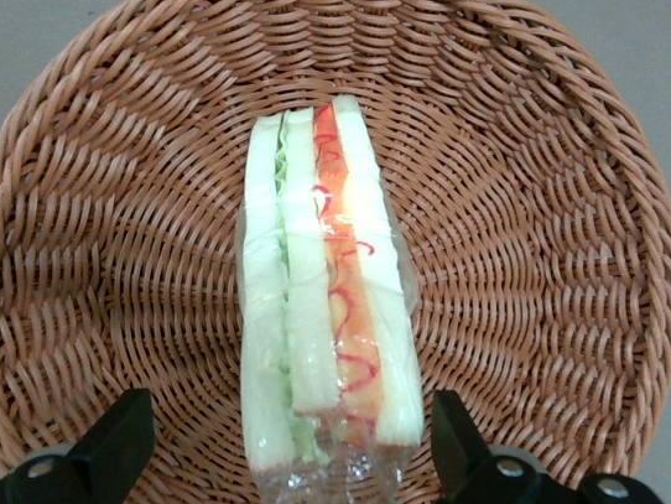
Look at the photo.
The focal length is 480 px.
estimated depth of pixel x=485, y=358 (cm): 24
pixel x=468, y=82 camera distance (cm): 22
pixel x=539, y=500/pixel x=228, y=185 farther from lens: pixel x=228, y=185
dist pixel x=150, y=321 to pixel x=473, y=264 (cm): 16
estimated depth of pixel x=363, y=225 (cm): 16
